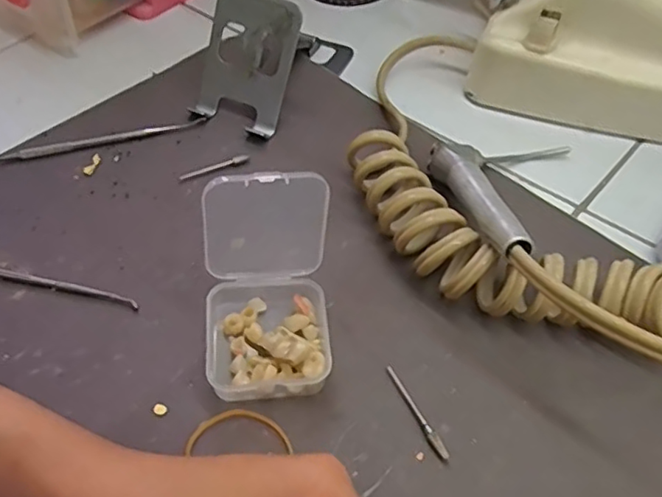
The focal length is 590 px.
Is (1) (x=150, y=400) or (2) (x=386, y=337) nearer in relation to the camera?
(1) (x=150, y=400)

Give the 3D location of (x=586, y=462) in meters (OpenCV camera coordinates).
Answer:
(0.106, 0.090, 0.253)

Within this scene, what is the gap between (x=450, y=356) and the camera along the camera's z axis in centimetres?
28.4

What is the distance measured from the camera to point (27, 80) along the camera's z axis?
41.7 centimetres

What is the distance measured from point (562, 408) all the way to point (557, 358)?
0.082 feet

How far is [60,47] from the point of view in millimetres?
431

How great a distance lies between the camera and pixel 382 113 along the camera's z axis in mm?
400

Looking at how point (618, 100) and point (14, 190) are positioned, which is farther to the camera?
point (618, 100)

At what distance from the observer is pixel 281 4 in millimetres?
358

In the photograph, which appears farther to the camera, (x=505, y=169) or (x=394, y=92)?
(x=394, y=92)

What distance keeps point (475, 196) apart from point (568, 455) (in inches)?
4.98

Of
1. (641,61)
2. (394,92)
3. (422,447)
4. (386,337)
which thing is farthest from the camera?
(394,92)

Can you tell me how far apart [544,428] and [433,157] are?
161 millimetres

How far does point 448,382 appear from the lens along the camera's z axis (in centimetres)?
27.4

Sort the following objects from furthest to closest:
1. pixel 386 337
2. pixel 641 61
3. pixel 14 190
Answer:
1. pixel 641 61
2. pixel 14 190
3. pixel 386 337

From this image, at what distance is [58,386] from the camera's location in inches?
10.22

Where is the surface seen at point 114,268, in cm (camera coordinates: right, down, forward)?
(-11.6, 1.1, 30.1)

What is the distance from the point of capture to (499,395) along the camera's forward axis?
0.893ft

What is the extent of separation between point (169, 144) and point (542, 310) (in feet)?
0.776

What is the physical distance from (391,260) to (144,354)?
0.449ft

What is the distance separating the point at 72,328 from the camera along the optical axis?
10.87 inches

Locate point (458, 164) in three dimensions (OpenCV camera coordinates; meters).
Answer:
(0.068, -0.045, 0.332)

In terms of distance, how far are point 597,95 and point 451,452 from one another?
244 millimetres
